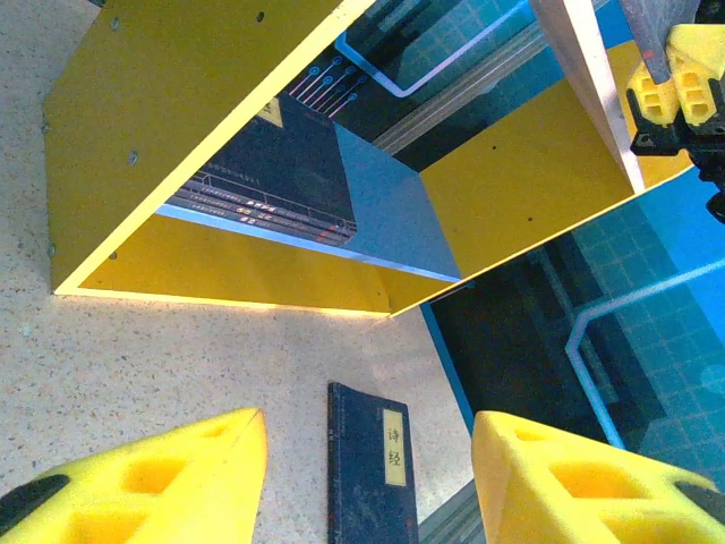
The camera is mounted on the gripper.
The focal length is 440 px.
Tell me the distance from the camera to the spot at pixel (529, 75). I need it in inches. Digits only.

33.0

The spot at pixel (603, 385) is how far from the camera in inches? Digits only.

28.8

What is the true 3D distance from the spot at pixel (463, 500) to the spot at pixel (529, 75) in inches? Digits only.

30.1

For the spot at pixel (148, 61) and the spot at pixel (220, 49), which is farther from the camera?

spot at pixel (148, 61)

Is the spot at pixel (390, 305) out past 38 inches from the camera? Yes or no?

No

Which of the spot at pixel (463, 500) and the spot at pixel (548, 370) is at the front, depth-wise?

spot at pixel (463, 500)

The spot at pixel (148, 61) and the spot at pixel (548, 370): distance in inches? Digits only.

29.6

